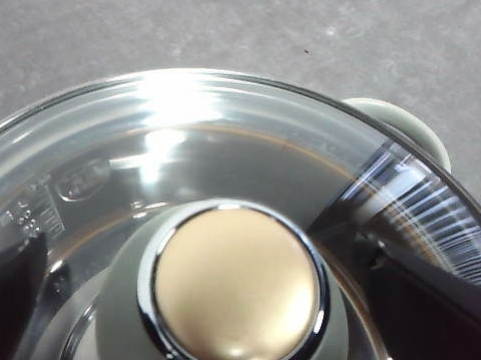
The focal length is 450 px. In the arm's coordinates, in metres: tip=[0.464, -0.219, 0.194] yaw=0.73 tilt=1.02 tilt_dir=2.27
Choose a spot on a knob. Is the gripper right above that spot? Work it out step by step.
Knob: pixel (234, 288)
Going straight down, the gripper lands at: (200, 245)
Gap right in the image ≈ 0.007 m
Gap up in the image ≈ -0.019 m
Image right, in the arm's axes = (cos(yaw), sin(yaw)) = (cos(0.73), sin(0.73)) = (0.745, 0.667)
Image up, in the arm's axes = (-sin(yaw), cos(yaw)) = (-0.667, 0.745)
Move = gap right × image right + gap up × image up = 0.007 × (0.745, 0.667) + (-0.019) × (-0.667, 0.745) = (0.018, -0.009) m
New position = tip + move = (0.464, -0.219) + (0.018, -0.009) = (0.482, -0.228) m
Length of the move = √(0.018² + (-0.009)²) = 0.02012 m
Lined up (within 0.02 m)? 0.02012 ≥ 0.02, so no
